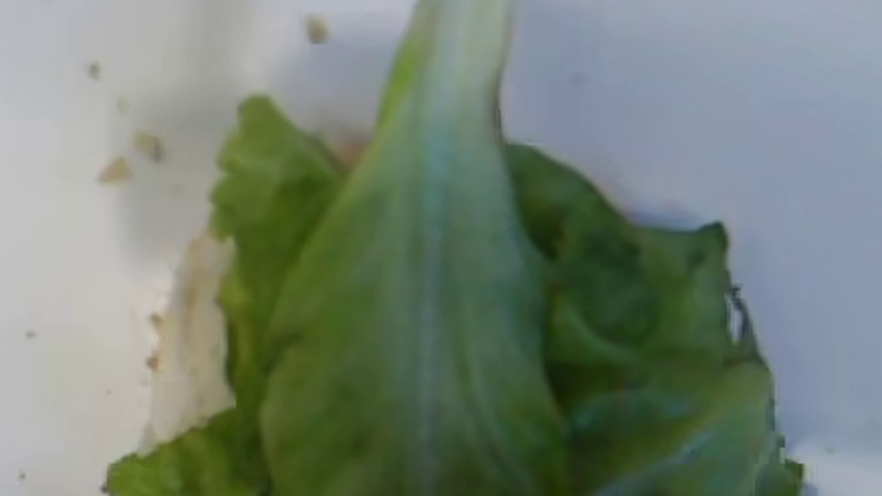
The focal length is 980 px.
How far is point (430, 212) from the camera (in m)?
0.108
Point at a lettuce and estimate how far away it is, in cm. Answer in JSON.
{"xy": [493, 376], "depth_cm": 10.9}
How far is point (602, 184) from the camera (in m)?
0.142
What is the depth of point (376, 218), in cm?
10.9
